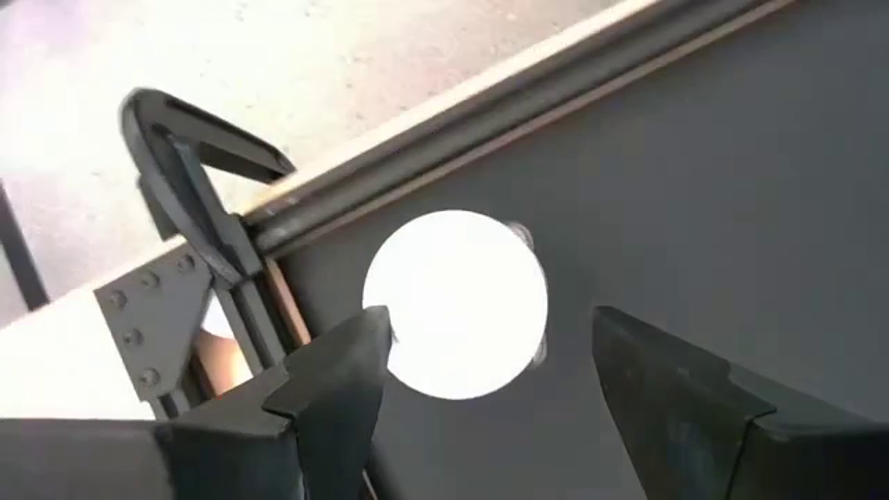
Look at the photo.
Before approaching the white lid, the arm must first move 0.008 m left and 0.008 m up.
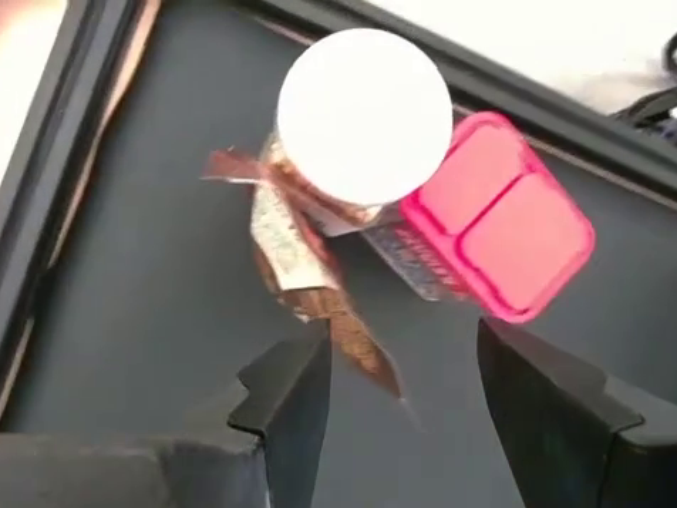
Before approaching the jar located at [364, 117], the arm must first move 0.008 m left and 0.049 m up.
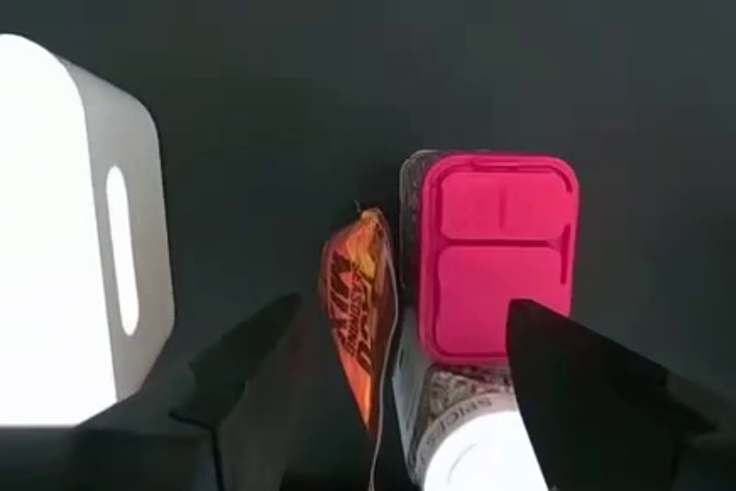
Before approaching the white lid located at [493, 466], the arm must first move 0.027 m right and 0.060 m down.
